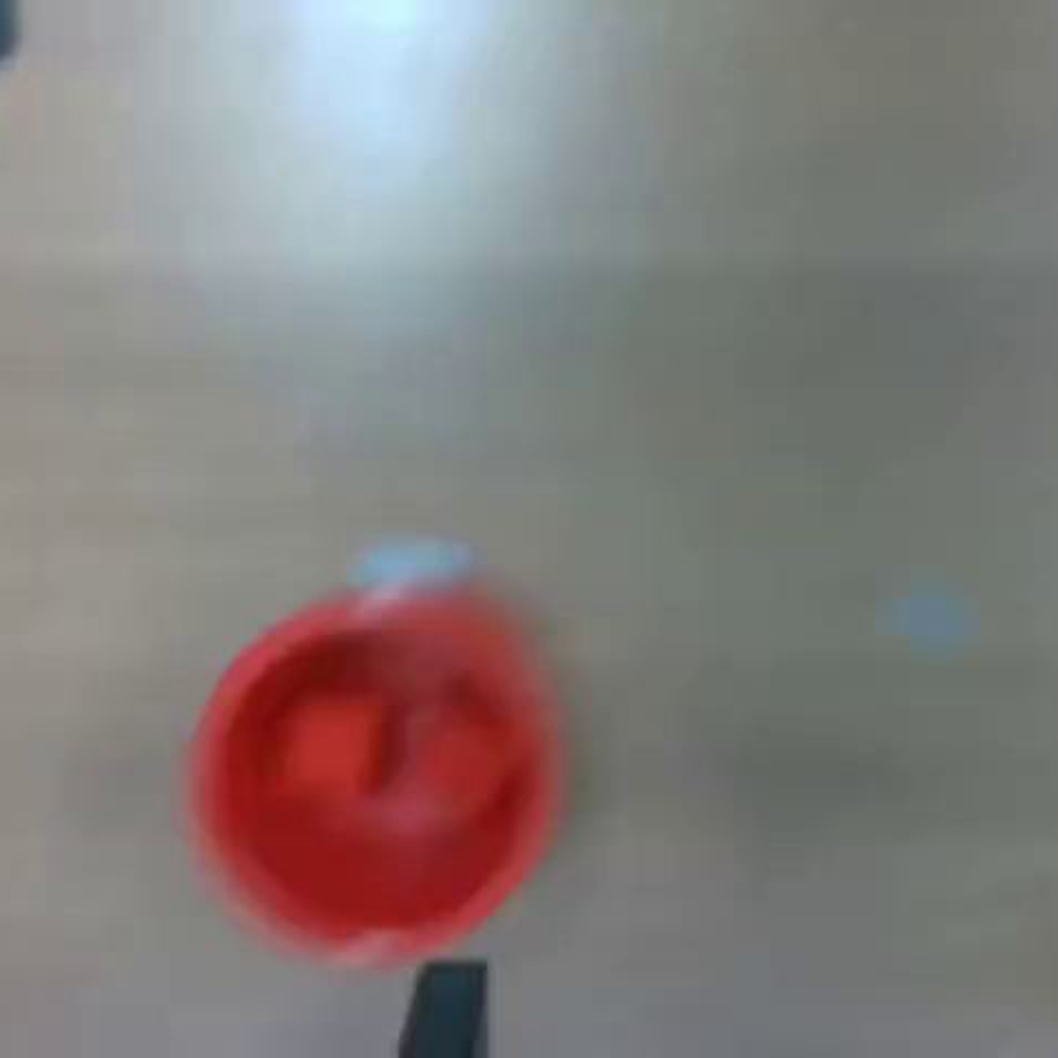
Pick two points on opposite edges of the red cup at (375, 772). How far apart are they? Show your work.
Real size: about 9.8 cm
Edge pixels: (295, 613), (458, 938)
Size in pixels = sqrt((458 - 295)^2 + (938 - 613)^2) = 364 px
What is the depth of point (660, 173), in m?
0.393
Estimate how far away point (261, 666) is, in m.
0.347
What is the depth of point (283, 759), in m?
0.394
